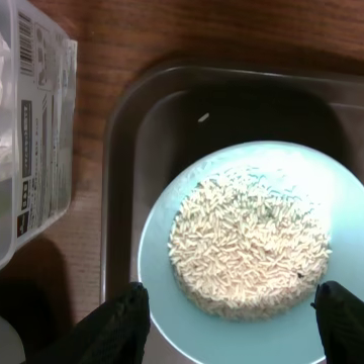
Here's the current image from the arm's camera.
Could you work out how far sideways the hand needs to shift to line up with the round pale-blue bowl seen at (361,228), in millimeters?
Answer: right by 70
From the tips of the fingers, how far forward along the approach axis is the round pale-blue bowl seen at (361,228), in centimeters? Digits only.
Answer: 7.4
